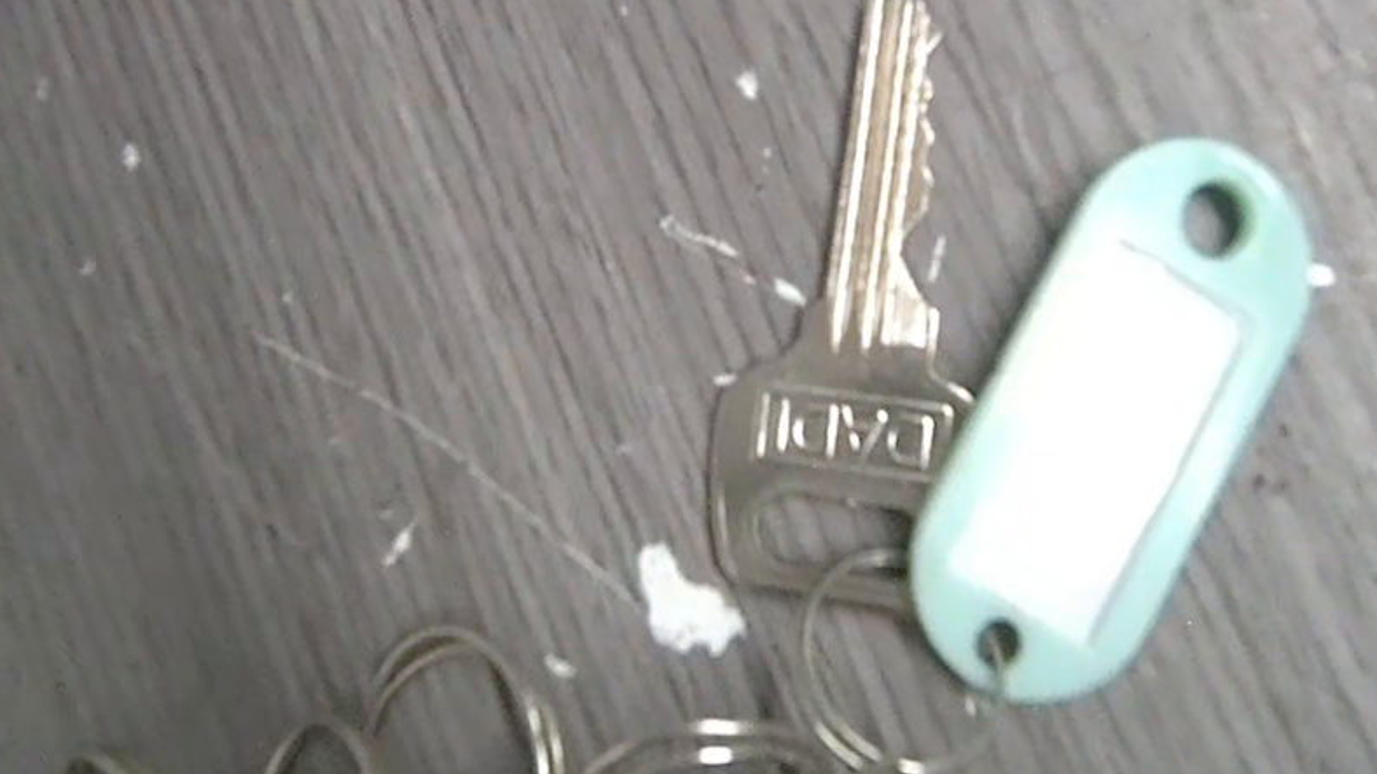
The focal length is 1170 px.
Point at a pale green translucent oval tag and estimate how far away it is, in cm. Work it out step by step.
Pixel: (1134, 378)
Edge pixels: (976, 687), (1246, 154)
Span in the image = sqrt((1246 - 976)**2 + (687 - 154)**2) = 597 px
Physical span ~ 4.9 cm
Distance from the camera = focal length * physical span / span in the image = 1170 * 4.9 / 597 = 9.6 cm
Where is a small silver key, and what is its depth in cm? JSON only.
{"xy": [830, 428], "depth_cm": 10.6}
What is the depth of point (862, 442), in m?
0.106
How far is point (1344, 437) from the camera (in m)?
0.103
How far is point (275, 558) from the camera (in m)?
0.111
